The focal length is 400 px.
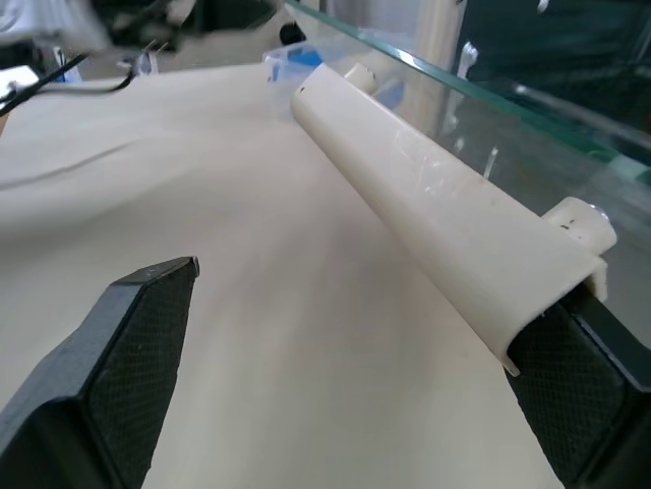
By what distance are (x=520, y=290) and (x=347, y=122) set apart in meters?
0.07

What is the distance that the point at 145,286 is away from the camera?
74 millimetres

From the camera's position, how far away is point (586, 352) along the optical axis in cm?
6.3

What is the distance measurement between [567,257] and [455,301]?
22 millimetres

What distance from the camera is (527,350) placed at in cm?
7.5

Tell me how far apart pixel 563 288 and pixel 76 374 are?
0.08m

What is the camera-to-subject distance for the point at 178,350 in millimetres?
87

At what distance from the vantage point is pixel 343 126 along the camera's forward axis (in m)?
0.11

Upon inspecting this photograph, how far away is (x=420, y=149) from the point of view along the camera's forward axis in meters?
0.10

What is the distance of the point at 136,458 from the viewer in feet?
0.22

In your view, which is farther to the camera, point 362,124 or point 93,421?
point 362,124

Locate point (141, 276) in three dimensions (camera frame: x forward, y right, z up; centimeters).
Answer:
(7.9, -3.5, -0.6)

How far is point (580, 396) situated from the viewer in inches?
2.52

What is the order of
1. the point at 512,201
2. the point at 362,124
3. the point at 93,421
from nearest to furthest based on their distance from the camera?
the point at 93,421, the point at 512,201, the point at 362,124

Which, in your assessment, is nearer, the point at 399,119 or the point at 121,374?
the point at 121,374

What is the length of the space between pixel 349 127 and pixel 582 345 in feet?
0.25

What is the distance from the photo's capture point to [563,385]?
0.07 metres

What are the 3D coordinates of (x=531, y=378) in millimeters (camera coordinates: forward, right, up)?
(75, 40, -25)

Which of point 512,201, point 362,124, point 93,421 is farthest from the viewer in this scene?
point 362,124

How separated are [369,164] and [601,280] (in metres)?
0.06

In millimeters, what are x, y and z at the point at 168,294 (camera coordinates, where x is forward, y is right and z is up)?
(82, -31, -10)

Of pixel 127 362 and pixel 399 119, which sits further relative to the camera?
pixel 399 119
